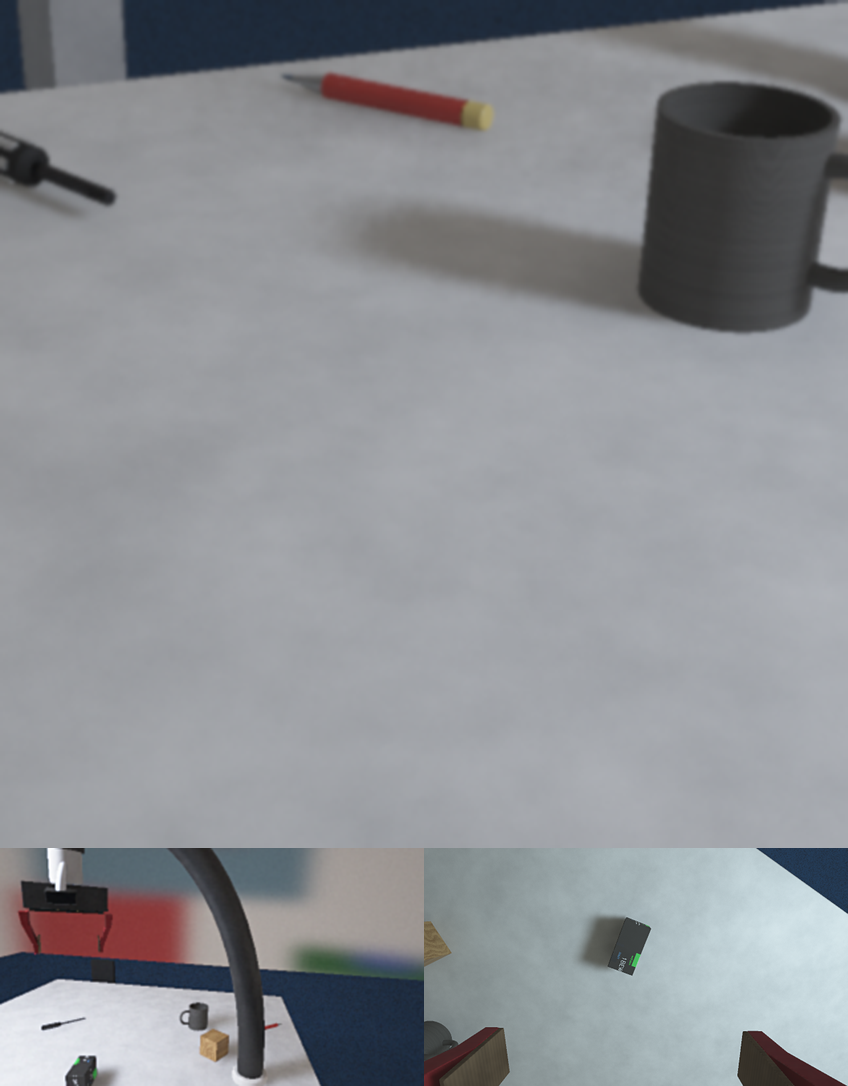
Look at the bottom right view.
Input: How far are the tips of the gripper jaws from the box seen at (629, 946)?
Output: 27.4cm
